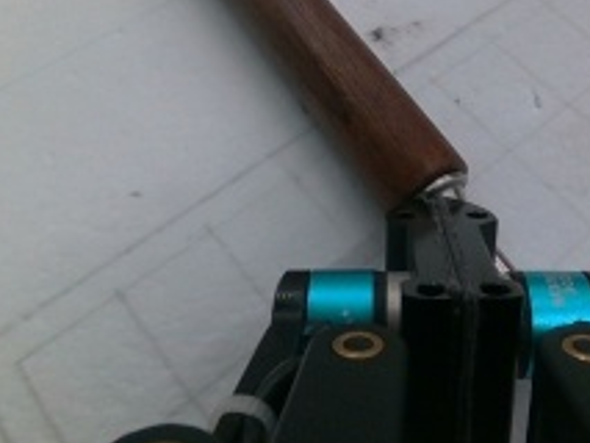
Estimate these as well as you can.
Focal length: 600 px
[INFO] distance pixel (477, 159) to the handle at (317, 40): 4.1 cm
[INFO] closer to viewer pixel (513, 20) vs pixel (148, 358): pixel (148, 358)
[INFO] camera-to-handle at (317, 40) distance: 11.1 cm
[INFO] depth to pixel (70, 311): 11.3 cm
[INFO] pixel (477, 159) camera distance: 12.2 cm
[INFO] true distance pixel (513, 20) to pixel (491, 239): 7.6 cm
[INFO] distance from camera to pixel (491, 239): 8.9 cm
